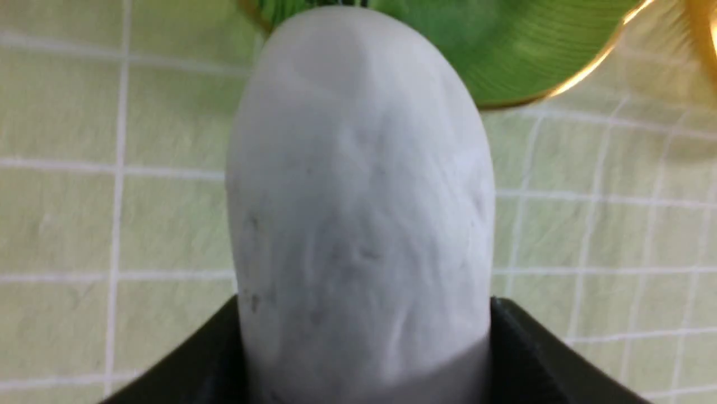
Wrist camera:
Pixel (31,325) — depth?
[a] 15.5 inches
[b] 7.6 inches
[b] 7.6 inches
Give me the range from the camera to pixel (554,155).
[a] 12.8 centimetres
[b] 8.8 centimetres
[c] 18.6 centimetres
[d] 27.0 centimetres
[d] 27.0 centimetres
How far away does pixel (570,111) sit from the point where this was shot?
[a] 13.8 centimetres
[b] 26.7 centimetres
[b] 26.7 centimetres
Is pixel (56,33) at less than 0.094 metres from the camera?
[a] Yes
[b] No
[b] No
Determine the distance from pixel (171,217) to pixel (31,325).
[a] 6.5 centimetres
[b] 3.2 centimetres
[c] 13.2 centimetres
[a] 6.5 centimetres
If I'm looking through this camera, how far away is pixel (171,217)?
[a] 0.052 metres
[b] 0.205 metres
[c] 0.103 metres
[b] 0.205 metres
